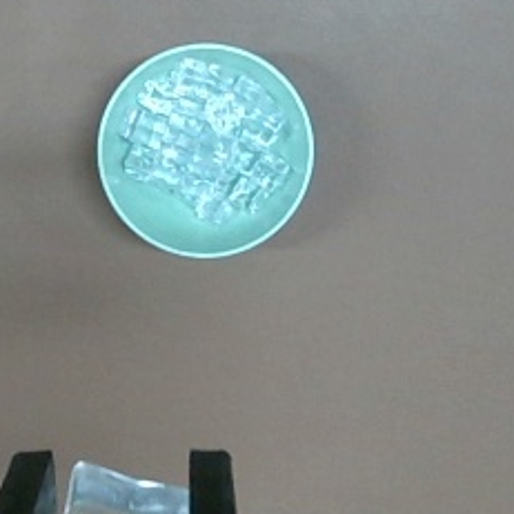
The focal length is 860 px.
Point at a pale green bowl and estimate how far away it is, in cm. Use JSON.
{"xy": [154, 214], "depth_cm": 56.5}
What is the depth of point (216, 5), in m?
0.574
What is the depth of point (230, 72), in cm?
55.2
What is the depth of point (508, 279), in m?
0.600
